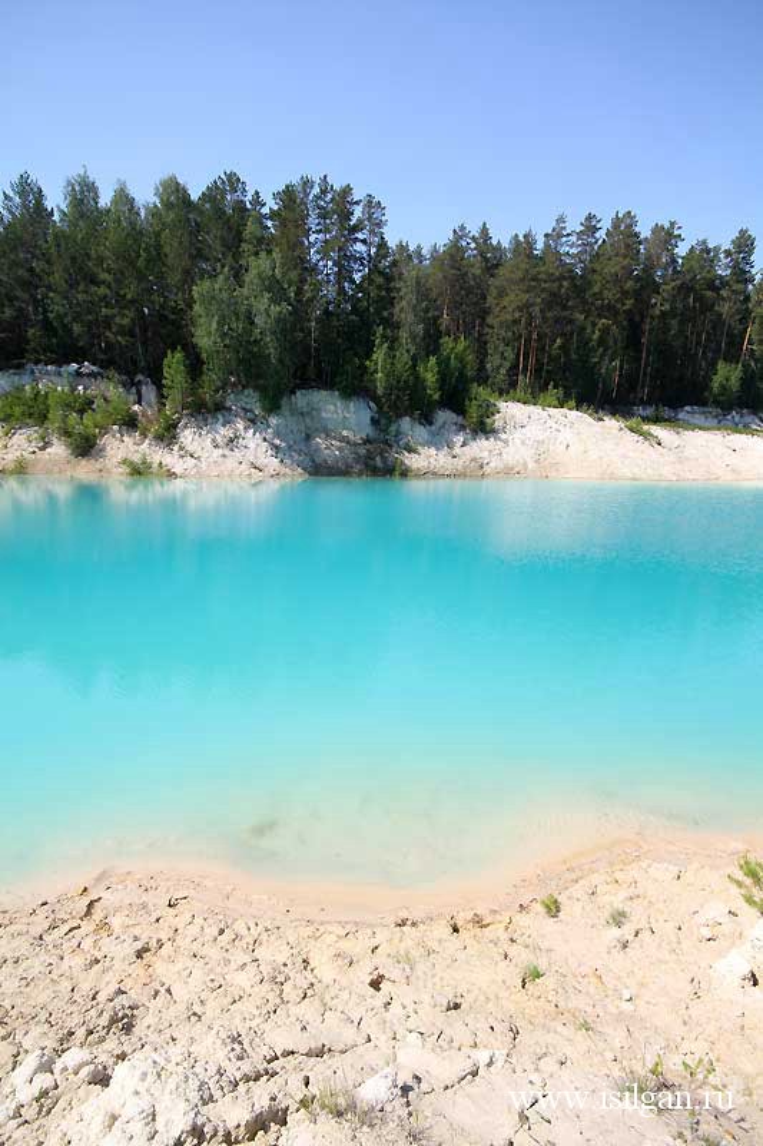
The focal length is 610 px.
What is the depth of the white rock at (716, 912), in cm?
503.9
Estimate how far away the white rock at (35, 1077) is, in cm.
332.8
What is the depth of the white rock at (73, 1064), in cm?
339.8
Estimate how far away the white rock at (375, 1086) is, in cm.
309.0
